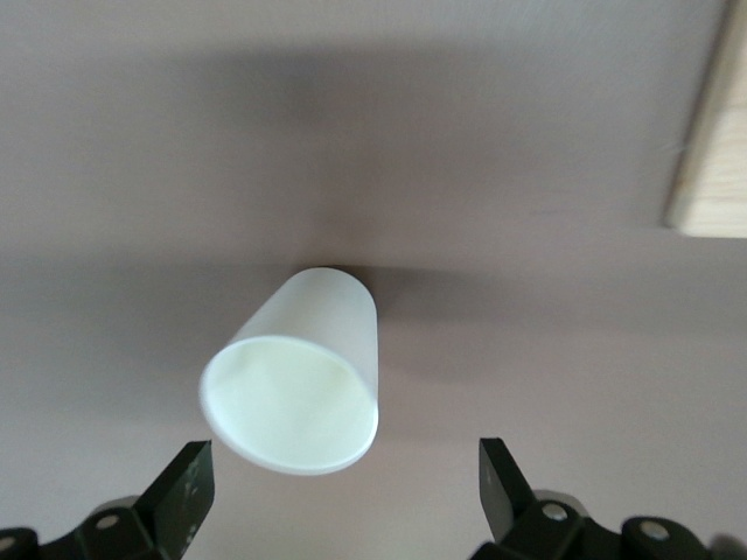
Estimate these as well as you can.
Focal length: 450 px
How far does the arm still need to advance before the fingertips are even with the cup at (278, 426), in cm? Answer: 4.7
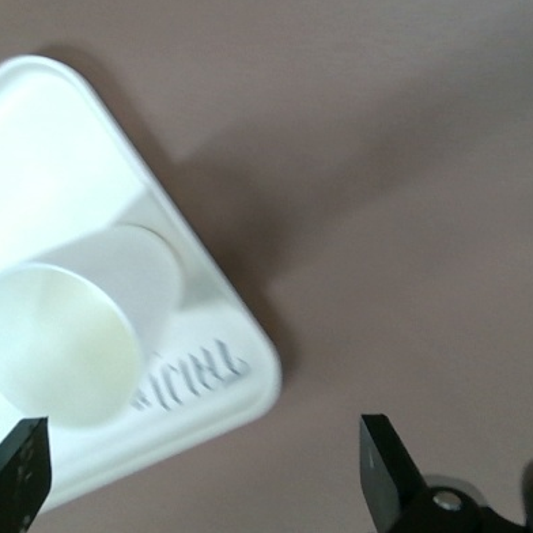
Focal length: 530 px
How far does the arm still need to advance before the fingertips are even with the cup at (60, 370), in cm? Answer: 5.0
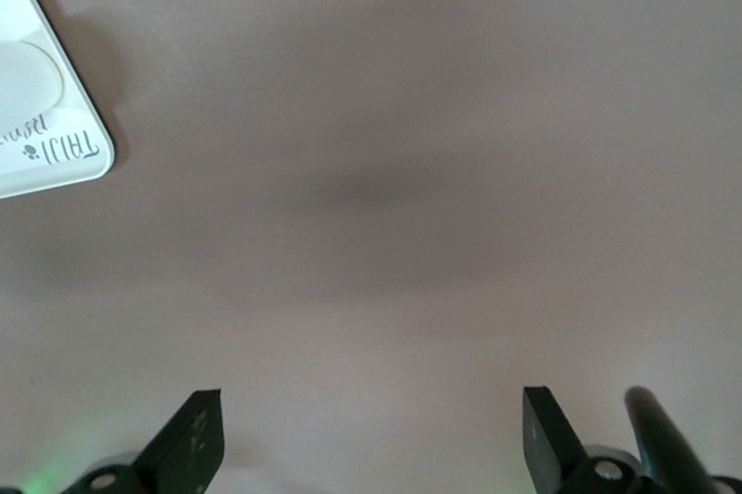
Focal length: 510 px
How far does the arm still need to advance before the fingertips are even with the cup, in cm? Answer: 25.9
